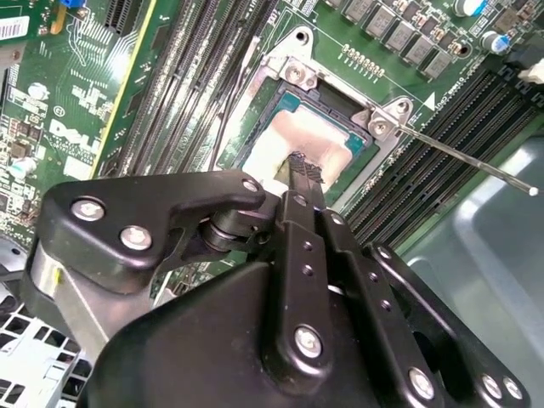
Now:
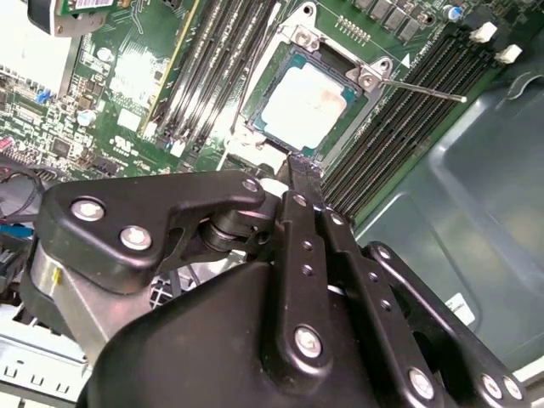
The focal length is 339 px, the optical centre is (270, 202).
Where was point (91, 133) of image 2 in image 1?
[32, 183]
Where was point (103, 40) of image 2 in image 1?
[35, 73]
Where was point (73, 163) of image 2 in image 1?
[14, 217]
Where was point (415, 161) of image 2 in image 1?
[437, 219]
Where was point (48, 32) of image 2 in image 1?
out of view
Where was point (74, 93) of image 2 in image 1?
[5, 138]
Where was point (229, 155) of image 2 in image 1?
hidden
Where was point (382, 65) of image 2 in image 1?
[400, 106]
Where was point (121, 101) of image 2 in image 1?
[65, 147]
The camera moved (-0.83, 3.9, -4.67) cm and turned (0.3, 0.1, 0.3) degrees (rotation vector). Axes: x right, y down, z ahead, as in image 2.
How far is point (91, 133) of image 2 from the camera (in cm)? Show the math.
In image 1: (32, 183)
Lens distortion: small
With the camera's turn undone = (32, 183) rotated by (-0.3, -0.1, -0.3) degrees = (31, 186)
Parallax in x = 31 - 91 = -60 px
Pixels from centre = 31 - 270 = -239 px
Depth = (focal length * move right - pixels from centre * move ahead) / parallax = (339 * (-0.83) - (-239) * (-4.67)) / (-60) = (-281.37 - 1116.13) / (-60) = -1397.5 / (-60) = 23.3 cm
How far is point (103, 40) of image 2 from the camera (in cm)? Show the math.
In image 1: (35, 73)
Lens distortion: small
With the camera's turn undone = (35, 73) rotated by (-0.3, -0.1, -0.3) degrees = (34, 76)
Parallax in x = 34 - 103 = -69 px
Pixels from centre = 34 - 270 = -236 px
Depth = (focal length * move right - pixels from centre * move ahead) / parallax = (339 * (-0.83) - (-236) * (-4.67)) / (-69) = (-281.37 - 1102.12) / (-69) = -1383.49 / (-69) = 20.1 cm
